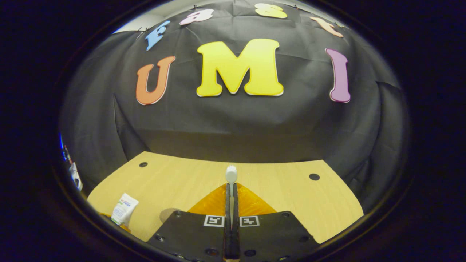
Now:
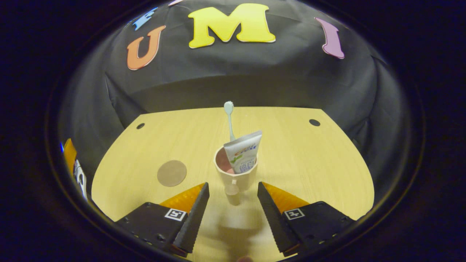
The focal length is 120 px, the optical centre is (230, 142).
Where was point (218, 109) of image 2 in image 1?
[220, 165]
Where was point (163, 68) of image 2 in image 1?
[170, 112]
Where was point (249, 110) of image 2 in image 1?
[251, 167]
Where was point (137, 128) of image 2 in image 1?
[139, 165]
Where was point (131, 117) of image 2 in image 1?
[135, 151]
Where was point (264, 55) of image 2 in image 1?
[270, 111]
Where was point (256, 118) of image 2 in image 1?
[257, 178]
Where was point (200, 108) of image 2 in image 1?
[203, 161]
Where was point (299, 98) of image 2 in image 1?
[302, 153]
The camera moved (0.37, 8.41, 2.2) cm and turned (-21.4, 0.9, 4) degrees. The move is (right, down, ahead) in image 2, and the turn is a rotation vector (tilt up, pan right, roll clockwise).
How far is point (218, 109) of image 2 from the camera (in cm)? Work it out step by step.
Same point in image 1: (220, 165)
Lens distortion: too large to triangulate
Depth by eye ≈ 52.7 cm
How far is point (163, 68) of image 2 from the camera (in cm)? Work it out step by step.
Same point in image 1: (170, 112)
Lens distortion: too large to triangulate
Depth by eye ≈ 39.7 cm
